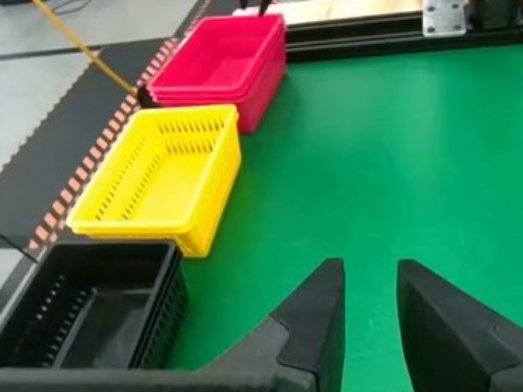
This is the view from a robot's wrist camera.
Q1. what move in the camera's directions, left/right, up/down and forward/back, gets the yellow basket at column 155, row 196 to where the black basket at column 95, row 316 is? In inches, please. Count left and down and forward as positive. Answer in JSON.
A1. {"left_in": 0.9, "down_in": 4.0, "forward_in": -3.1}

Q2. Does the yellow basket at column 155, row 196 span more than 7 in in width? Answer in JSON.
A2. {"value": false}

